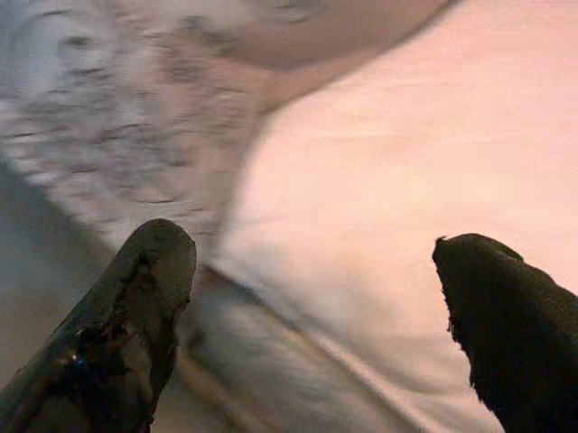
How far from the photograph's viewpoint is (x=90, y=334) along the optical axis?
0.059 meters

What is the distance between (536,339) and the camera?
0.217 ft

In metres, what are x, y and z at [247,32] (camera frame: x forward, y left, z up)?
(0.362, 0.039, 0.181)

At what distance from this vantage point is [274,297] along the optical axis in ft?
0.906

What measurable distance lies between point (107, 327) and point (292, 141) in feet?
1.010

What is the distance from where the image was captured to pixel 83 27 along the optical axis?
228 mm

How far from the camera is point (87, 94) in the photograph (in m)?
0.231

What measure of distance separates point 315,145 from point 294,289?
14.5 centimetres

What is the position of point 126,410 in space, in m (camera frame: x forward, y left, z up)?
(0.065, 0.029, -0.035)

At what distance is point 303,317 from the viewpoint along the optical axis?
0.881 ft

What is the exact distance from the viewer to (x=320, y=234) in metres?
0.286

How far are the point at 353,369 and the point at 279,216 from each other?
0.126 m

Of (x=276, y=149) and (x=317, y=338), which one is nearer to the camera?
(x=317, y=338)

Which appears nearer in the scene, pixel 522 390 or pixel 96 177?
pixel 522 390

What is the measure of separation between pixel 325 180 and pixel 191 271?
22.7 cm

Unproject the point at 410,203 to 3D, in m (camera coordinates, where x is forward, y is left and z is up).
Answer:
(0.293, -0.099, 0.008)

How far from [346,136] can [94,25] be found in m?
0.222

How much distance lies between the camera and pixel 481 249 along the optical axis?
0.288 ft

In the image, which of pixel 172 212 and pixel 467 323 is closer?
pixel 467 323

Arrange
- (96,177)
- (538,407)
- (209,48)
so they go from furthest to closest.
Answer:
(209,48) → (96,177) → (538,407)

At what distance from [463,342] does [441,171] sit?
25.4cm

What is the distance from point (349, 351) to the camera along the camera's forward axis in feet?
0.835

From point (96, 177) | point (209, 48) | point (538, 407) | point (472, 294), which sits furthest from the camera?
point (209, 48)
